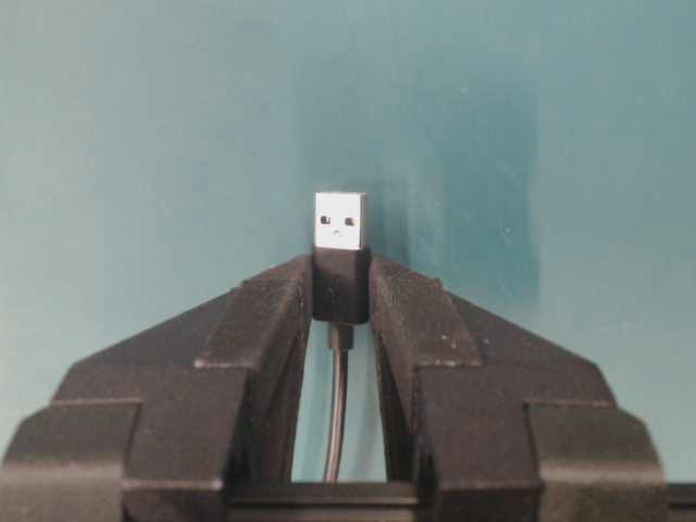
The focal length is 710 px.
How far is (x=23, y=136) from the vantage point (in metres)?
0.175

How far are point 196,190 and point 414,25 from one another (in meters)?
0.067

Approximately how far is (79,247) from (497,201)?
0.353ft

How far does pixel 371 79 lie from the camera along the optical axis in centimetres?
17.4

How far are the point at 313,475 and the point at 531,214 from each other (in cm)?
9.2

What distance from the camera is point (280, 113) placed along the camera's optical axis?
6.89 inches

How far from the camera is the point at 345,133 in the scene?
176 mm

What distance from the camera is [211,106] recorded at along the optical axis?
6.86 inches

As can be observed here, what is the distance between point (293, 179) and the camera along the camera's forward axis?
0.585 feet

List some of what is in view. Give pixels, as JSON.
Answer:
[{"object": "USB", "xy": [340, 249]}]

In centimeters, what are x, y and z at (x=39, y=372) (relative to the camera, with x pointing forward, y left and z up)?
(18.8, 8.1, -2.7)

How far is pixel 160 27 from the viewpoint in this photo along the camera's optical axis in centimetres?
17.0

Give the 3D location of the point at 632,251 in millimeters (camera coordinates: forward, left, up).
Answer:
(184, -75, 5)

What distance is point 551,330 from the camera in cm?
18.8

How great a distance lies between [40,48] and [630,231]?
15.4 centimetres
